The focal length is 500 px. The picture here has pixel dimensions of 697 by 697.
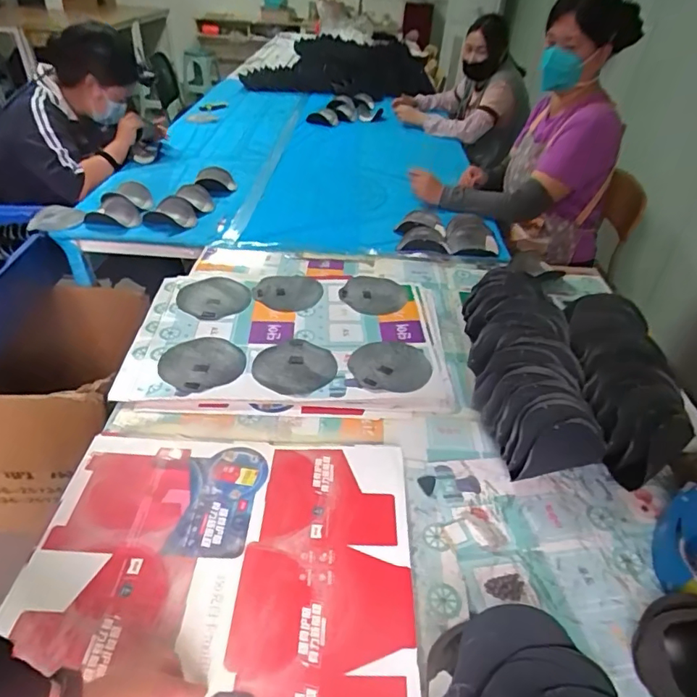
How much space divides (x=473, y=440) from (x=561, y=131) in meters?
1.24

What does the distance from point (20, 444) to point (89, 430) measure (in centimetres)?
16.8

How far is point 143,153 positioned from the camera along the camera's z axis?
6.182ft

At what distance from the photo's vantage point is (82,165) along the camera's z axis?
5.446ft

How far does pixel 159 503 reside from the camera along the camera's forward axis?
2.264 ft

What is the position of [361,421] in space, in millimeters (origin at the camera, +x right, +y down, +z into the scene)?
(21, 123, 841)

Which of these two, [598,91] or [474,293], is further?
[598,91]

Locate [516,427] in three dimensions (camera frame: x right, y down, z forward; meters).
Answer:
(0.249, 0.118, 0.740)

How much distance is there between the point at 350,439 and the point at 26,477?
955 mm

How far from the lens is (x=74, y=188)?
1.68m

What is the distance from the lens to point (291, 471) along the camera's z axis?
739 mm

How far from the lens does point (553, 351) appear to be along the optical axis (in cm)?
85.6

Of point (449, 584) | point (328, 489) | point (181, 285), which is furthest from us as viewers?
point (181, 285)

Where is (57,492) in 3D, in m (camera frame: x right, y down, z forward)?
(-0.764, 0.378, 1.310)

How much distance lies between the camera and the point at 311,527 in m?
0.67

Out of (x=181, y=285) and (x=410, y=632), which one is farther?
(x=181, y=285)

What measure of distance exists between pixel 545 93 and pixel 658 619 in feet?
5.65

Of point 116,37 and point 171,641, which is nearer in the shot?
point 171,641

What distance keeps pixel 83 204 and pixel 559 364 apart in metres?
1.39

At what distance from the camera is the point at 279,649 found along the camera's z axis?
0.55 m

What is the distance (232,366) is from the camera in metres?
0.92

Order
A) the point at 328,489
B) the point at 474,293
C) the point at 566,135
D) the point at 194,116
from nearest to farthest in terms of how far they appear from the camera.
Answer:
the point at 328,489 → the point at 474,293 → the point at 566,135 → the point at 194,116

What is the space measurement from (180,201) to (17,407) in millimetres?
698
